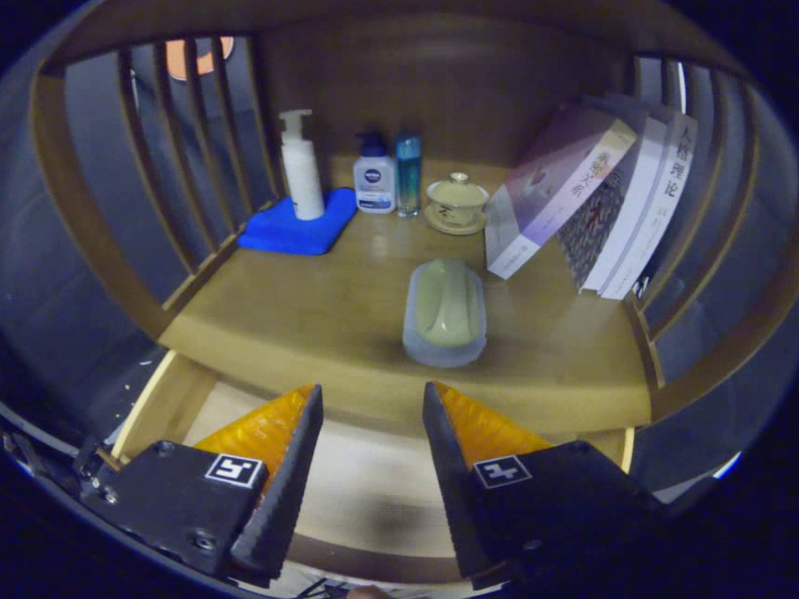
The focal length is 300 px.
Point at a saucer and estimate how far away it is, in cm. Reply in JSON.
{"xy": [441, 226], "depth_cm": 38.6}
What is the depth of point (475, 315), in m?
0.238
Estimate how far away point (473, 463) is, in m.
0.071
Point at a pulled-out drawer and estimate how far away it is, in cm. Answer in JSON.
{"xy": [163, 404], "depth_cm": 24.1}
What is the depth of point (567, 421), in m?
0.179
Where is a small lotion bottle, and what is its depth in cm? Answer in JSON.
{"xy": [374, 177], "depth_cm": 40.0}
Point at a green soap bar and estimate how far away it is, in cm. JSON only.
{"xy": [444, 313], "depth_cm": 22.8}
